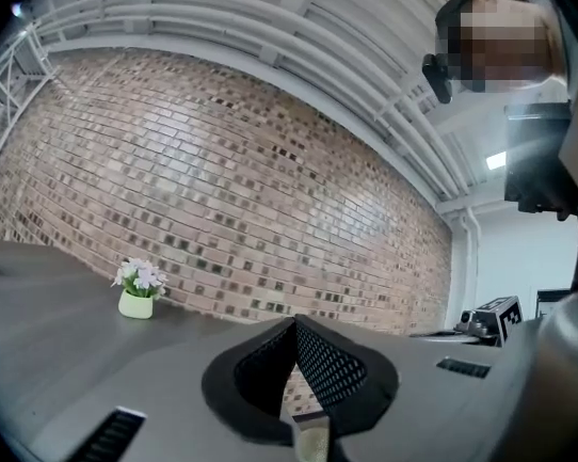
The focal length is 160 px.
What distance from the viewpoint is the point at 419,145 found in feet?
4.02

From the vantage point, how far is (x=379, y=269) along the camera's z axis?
116.8cm

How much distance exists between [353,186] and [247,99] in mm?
1006

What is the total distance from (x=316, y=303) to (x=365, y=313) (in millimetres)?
470

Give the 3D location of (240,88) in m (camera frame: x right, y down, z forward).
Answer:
(-0.368, -1.035, 0.927)

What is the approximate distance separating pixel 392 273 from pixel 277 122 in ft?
5.04

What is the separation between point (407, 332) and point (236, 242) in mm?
1879

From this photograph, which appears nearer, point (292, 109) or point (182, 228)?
point (182, 228)

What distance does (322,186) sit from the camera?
1.05 m

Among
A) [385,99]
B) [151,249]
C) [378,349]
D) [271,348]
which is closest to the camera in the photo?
[378,349]

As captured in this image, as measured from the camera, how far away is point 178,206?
72.0cm

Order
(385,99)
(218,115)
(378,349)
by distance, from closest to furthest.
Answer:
(378,349) → (218,115) → (385,99)

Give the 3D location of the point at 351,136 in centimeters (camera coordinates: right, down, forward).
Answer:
(55.0, -86.2, 126.6)

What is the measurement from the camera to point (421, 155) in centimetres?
135.6

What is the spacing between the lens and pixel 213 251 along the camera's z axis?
758 millimetres

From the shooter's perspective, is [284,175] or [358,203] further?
[358,203]

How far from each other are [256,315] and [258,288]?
145 mm

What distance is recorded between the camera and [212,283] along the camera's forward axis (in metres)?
0.73

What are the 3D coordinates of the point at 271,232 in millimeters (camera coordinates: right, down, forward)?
(-97, 6, 880)

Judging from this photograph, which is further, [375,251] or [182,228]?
[375,251]

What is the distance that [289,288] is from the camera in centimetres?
87.3

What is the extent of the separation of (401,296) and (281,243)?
4.242 feet

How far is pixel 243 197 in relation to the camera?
2.781 feet
